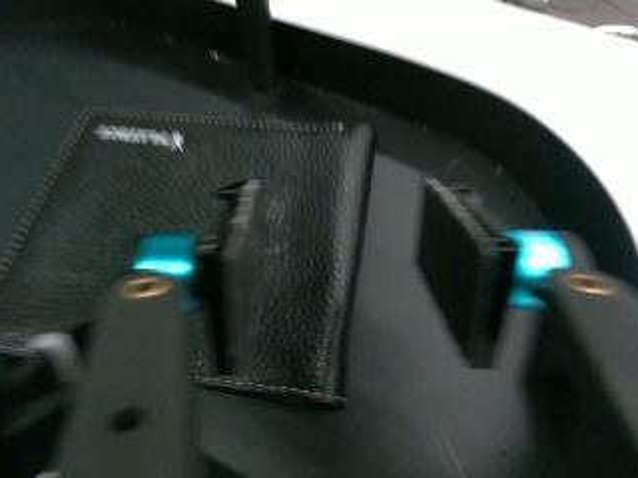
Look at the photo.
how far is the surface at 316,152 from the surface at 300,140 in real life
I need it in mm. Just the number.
8

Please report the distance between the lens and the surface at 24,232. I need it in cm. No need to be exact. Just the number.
14

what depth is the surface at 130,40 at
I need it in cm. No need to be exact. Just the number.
20

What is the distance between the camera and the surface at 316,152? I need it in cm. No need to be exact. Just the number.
15

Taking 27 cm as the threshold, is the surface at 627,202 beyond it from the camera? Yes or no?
No

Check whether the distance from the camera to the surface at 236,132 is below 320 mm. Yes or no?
Yes

